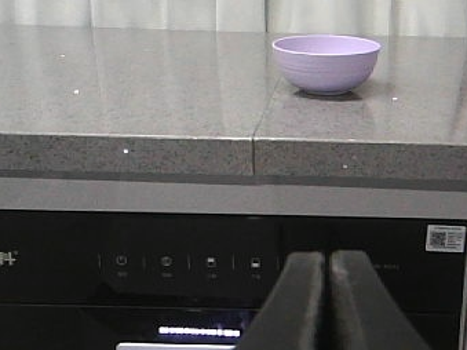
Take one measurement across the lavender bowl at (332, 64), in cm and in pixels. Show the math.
True size ≈ 11.4 cm
Opposite edges: (278, 64), (374, 64)
Size in the image = 374 - 278 = 96 px
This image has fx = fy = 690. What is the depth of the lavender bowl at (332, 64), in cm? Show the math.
Distance from the camera = focal length * true size / size in the image = 690 * 11.4 / 96 = 81.9 cm
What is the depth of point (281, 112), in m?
0.767
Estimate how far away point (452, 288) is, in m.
0.745
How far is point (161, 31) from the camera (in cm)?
128.3
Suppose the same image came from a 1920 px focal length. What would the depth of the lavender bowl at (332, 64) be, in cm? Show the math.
Distance from the camera = focal length * true size / size in the image = 1920 * 11.4 / 96 = 228.0 cm
